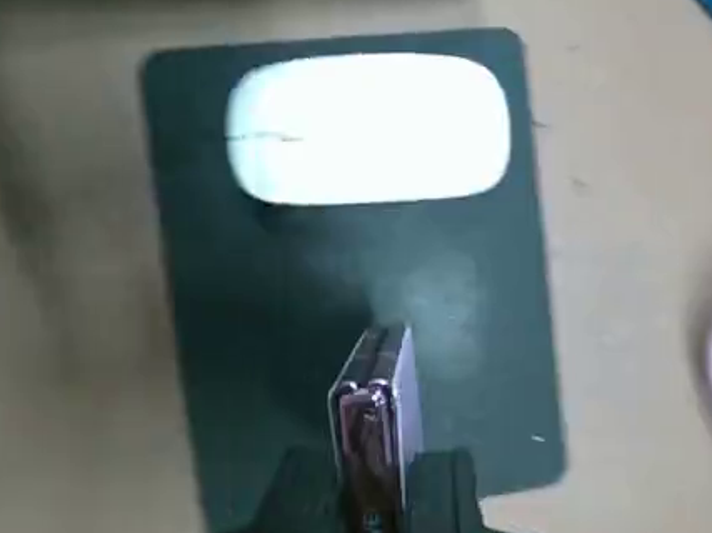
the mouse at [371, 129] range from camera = 25.1 cm
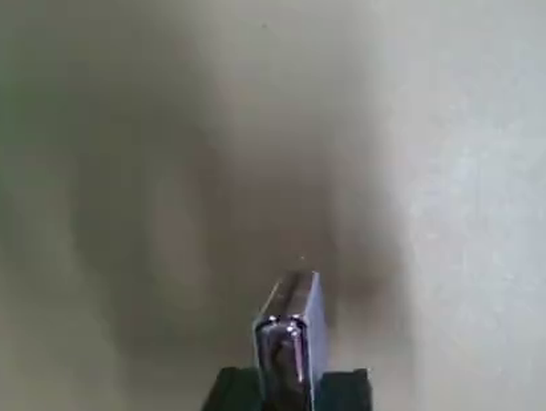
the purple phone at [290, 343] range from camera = 12.6 cm
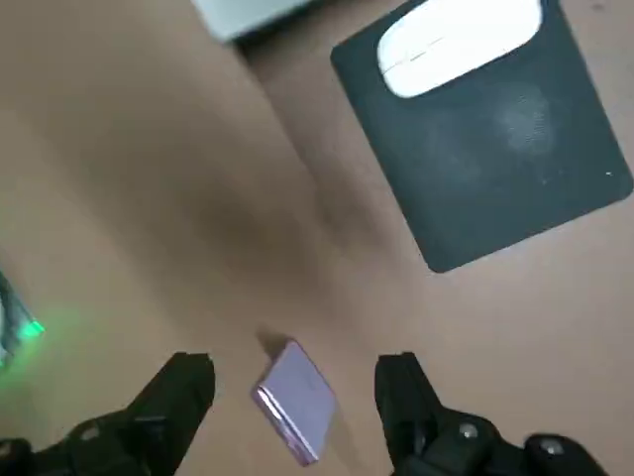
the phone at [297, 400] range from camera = 31.4 cm
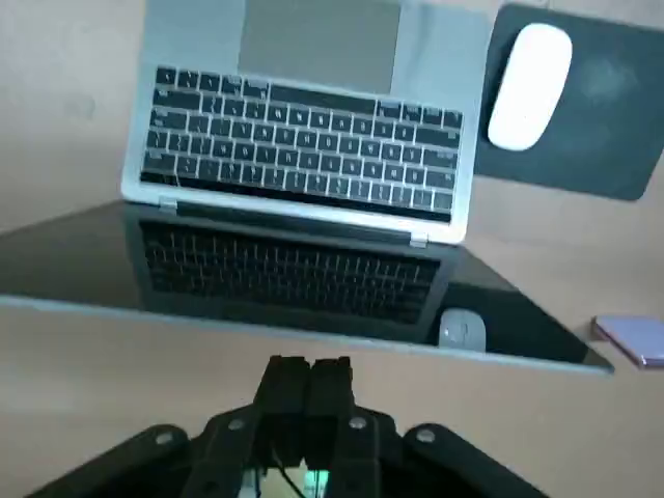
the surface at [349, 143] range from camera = 35.2 cm
